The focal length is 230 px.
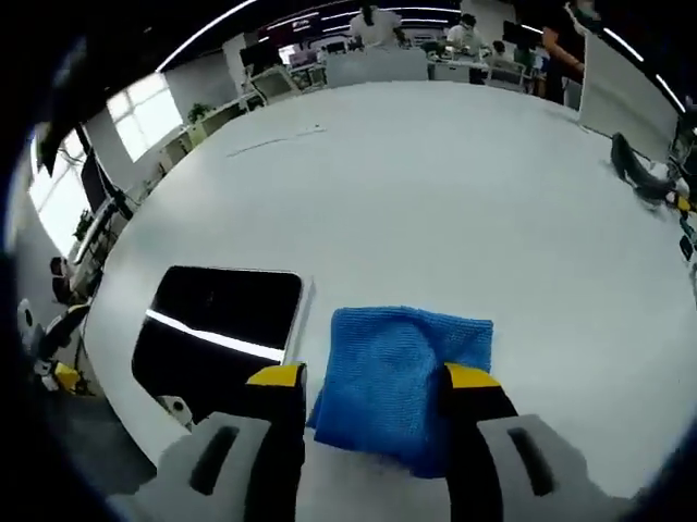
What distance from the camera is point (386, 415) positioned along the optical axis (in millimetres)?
98

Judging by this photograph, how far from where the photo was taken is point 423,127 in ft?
1.091

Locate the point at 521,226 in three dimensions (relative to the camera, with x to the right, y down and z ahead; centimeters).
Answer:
(15.1, -3.6, 17.6)

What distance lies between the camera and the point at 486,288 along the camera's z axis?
14.9cm

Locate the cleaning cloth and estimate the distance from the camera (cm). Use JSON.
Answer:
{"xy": [401, 370], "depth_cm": 11.0}

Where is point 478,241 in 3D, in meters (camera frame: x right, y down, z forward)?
(0.099, -0.019, 0.175)

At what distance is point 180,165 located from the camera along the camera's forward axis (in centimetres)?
60.4

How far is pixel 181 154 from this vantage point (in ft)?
10.158

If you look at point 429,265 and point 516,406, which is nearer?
point 516,406

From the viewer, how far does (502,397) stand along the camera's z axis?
7.2 centimetres

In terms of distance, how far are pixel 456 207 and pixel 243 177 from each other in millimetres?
333

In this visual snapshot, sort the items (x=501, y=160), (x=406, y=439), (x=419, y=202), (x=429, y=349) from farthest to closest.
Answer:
(x=501, y=160), (x=419, y=202), (x=429, y=349), (x=406, y=439)

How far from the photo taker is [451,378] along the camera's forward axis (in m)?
0.093

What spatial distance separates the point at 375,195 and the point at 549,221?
0.190 m

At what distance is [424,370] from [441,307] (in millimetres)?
54

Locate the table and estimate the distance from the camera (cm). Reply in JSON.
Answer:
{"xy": [435, 196], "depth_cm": 21.7}

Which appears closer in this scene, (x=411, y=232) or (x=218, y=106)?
(x=411, y=232)

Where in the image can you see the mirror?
(219, 332)

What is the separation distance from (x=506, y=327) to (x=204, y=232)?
355 mm

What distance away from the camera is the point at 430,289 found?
0.158m
